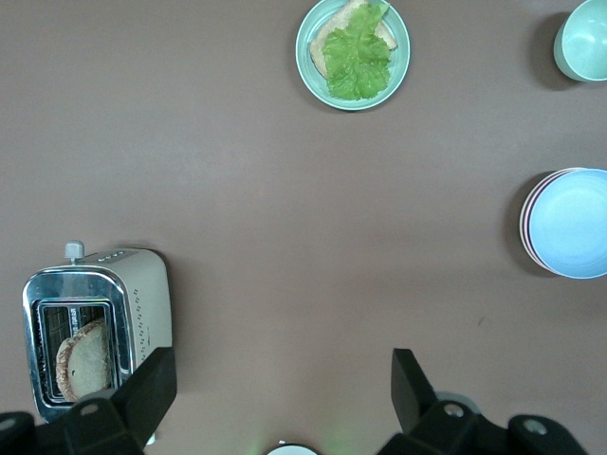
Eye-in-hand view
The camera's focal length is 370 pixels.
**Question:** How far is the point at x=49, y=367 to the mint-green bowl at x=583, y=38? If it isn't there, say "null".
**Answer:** About 1033 millimeters.

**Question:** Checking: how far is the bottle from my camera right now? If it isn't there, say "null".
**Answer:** null

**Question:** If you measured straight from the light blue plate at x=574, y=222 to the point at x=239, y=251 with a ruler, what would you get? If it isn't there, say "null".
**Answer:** About 632 millimeters.

